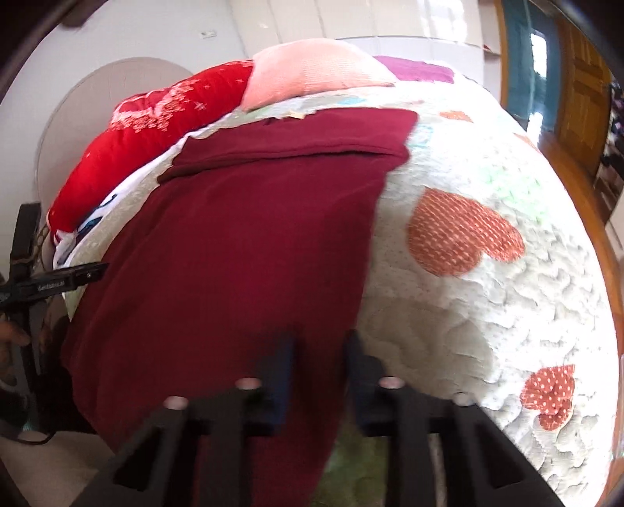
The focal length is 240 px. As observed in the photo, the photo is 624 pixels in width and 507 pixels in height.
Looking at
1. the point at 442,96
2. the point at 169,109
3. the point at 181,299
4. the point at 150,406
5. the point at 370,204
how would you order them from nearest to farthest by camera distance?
the point at 150,406 → the point at 181,299 → the point at 370,204 → the point at 442,96 → the point at 169,109

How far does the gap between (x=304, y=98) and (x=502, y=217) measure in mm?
518

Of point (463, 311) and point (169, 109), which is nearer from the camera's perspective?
point (463, 311)

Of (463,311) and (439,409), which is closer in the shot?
(439,409)

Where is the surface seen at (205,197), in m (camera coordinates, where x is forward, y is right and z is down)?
(0.228, -0.115, -0.084)

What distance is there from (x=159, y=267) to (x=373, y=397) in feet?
0.638

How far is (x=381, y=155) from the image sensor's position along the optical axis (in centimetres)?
21.4

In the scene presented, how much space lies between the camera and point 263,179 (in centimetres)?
22.6

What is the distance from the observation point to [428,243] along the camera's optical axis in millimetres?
151

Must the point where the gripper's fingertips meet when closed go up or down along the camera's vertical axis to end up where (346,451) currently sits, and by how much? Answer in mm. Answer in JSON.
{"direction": "down", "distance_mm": 48}

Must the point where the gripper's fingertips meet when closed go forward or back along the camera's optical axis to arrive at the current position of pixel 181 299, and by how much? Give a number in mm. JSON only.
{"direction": "forward", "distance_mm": 24}

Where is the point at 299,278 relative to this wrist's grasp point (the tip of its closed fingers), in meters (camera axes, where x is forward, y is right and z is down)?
(0.017, -0.010, -0.035)

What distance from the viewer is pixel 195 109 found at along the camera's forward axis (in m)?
0.521

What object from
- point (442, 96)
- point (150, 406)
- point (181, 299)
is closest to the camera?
point (150, 406)

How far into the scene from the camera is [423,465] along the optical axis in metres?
0.041

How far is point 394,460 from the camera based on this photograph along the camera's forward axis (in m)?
0.048

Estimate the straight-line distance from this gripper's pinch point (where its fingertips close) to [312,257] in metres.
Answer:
0.054

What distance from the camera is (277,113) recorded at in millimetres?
441

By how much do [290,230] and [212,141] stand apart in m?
0.296

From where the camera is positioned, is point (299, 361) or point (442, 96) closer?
point (299, 361)

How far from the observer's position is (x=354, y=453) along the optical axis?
0.092 m

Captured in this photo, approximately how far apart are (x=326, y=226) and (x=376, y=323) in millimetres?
76

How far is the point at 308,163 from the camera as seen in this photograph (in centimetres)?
22.9

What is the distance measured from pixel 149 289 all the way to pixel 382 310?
17.9cm

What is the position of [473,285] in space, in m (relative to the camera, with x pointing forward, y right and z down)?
(0.126, 0.099, 0.006)

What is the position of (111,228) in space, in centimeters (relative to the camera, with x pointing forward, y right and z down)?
(30.0, -34.7, -8.2)

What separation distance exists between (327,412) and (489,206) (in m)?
0.191
